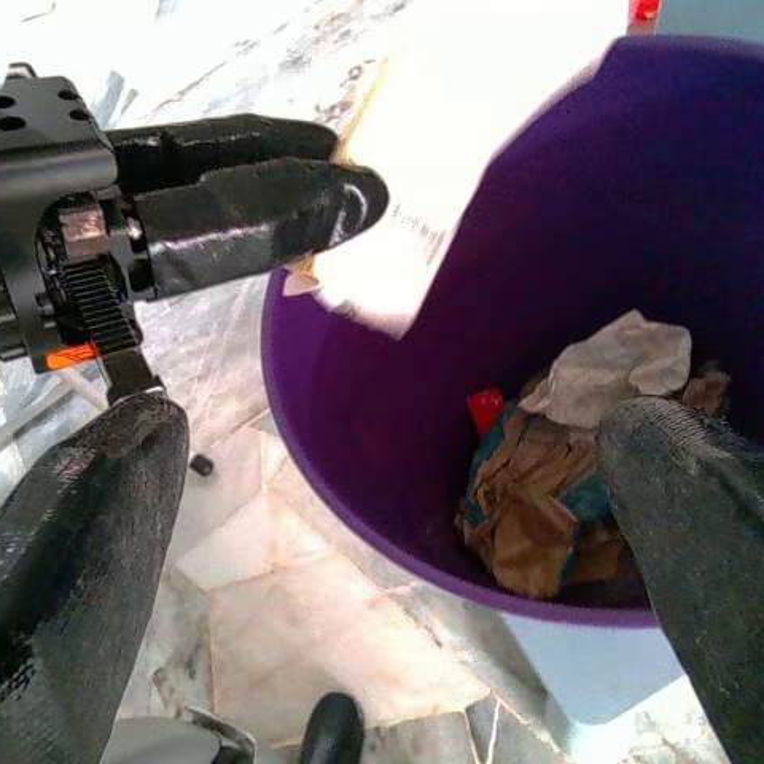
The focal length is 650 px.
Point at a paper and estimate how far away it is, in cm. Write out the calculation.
Pixel: (635, 357)
Edges: (531, 412), (689, 333)
Size in the image = √((689 - 531)² + (412 - 333)²) = 177 px
Real size ≈ 11.8 cm
Depth = focal length · real size / size in the image = 650 · 11.8 / 177 = 43.3 cm
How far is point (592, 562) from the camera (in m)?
0.435
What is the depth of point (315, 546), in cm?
83.0
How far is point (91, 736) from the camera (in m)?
0.070
